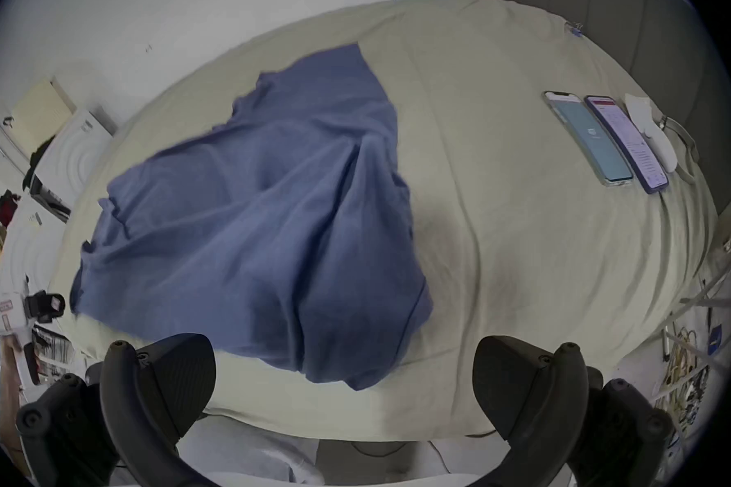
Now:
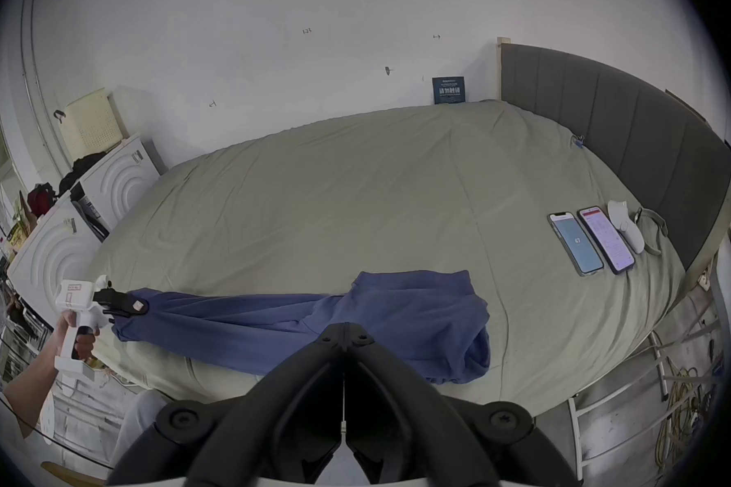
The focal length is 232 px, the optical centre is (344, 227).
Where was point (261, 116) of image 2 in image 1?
[199, 45]
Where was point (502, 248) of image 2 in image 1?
[469, 128]
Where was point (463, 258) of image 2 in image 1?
[399, 143]
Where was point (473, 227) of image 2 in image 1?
[420, 101]
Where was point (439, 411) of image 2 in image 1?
on the gripper
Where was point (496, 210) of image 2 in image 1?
[460, 81]
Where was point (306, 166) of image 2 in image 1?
[226, 77]
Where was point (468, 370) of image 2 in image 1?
[377, 363]
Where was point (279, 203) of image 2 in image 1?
[187, 124]
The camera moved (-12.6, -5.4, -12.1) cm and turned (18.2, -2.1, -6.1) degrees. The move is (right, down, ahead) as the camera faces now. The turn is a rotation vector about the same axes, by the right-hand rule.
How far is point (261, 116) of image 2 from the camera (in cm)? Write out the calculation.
Match in image 1: (199, 45)
Lens distortion: too large to triangulate
Estimated depth ≈ 114.5 cm
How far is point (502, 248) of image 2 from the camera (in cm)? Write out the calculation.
Match in image 1: (469, 128)
Lens distortion: too large to triangulate
Estimated depth ≈ 32.8 cm
